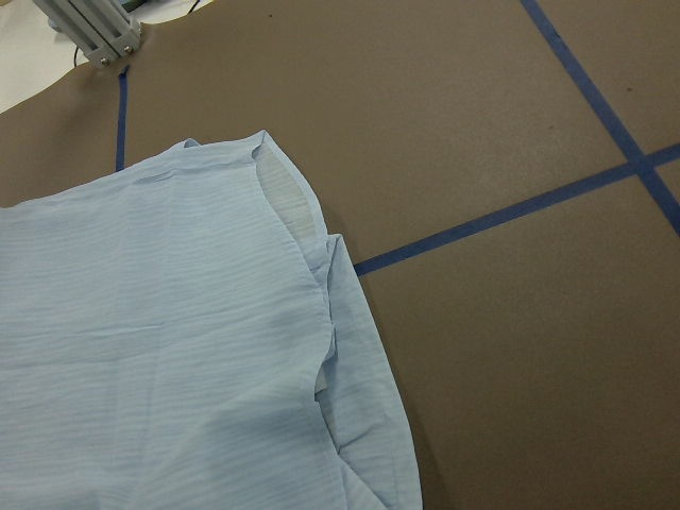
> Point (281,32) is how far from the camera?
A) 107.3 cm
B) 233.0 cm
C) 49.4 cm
C
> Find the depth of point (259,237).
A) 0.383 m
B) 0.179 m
A
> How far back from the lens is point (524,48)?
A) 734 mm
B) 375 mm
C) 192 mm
B
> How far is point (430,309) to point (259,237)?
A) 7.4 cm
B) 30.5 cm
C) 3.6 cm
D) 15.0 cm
D
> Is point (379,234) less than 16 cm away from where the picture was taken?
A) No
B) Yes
A
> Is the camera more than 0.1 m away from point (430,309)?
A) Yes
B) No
A
